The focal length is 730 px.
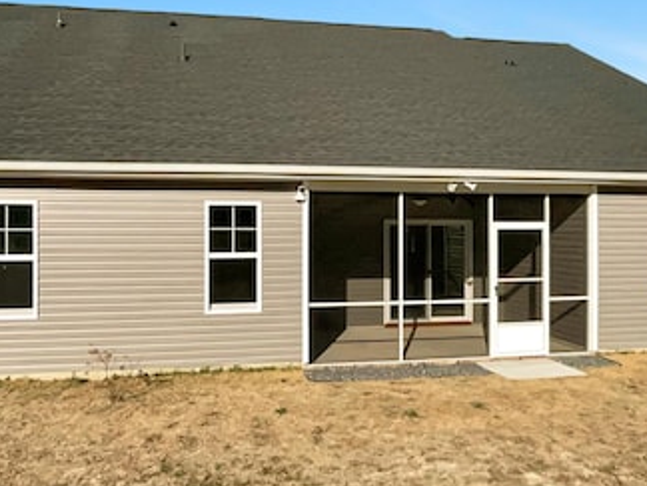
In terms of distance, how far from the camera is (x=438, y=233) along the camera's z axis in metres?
15.4

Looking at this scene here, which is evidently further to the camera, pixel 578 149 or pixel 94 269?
pixel 578 149

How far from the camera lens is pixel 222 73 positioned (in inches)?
528

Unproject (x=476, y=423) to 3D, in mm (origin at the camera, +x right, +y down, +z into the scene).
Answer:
(1769, 2064, 8948)

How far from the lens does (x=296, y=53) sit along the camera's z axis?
14936 millimetres

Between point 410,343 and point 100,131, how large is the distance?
21.6 ft

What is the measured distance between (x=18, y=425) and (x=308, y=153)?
216 inches

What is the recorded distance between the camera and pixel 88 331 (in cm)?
1049

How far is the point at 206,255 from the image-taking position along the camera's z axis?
425 inches

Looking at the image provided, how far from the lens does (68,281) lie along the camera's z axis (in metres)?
10.3

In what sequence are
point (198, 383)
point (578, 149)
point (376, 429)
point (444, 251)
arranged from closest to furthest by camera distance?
point (376, 429) → point (198, 383) → point (578, 149) → point (444, 251)

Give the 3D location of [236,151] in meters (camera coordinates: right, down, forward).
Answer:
(-1.32, -1.40, 10.87)

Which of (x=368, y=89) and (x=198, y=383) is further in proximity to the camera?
(x=368, y=89)

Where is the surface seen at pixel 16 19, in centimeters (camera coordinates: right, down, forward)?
(-630, -457, 1411)

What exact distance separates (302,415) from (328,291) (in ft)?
18.3

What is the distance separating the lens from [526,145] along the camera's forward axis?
1268 centimetres

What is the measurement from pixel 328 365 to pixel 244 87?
516cm

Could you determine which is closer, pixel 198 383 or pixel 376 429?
pixel 376 429

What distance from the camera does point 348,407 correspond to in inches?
373

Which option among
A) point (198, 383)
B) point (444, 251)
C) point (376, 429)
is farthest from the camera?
point (444, 251)

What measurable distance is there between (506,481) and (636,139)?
8.67m

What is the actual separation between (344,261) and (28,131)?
6588mm

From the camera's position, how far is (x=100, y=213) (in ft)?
34.1
